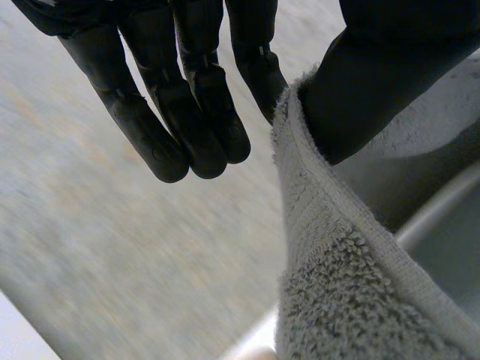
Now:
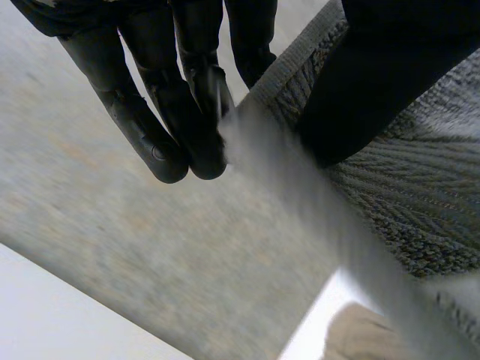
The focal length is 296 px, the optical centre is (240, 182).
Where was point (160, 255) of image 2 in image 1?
[79, 241]
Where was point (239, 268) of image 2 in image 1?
[162, 281]
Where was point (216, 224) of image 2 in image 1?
[150, 224]
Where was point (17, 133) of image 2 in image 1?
out of view
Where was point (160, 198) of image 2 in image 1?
[98, 179]
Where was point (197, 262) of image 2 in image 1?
[117, 260]
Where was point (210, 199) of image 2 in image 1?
[152, 195]
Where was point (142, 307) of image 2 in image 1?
[39, 296]
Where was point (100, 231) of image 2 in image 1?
[21, 196]
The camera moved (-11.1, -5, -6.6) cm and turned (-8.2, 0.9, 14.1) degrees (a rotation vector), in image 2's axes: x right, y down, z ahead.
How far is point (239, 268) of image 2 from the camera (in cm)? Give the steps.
Match in image 1: (162, 281)
Lens distortion: small
With the camera's turn undone = (162, 281) rotated by (8.2, -0.9, -14.1) degrees = (181, 252)
Parallax in x = 181 − 239 = -58 px
Pixels from centre = 181 − 240 = -59 px
Depth = (focal length × move right − pixels from centre × move ahead) / parallax = (296 × (-11.1) − (-59) × (-6.6)) / (-58) = (-3285.6 − 389.4) / (-58) = -3675 / (-58) = 63.4 cm
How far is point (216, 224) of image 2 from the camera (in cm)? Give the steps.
Match in image 1: (150, 224)
Lens distortion: small
With the camera's turn undone = (150, 224) rotated by (8.2, -0.9, -14.1) degrees = (154, 203)
Parallax in x = 154 − 216 = -62 px
Pixels from centre = 154 − 240 = -86 px
Depth = (focal length × move right − pixels from centre × move ahead) / parallax = (296 × (-11.1) − (-86) × (-6.6)) / (-62) = (-3285.6 − 567.6) / (-62) = -3853.2 / (-62) = 62.1 cm
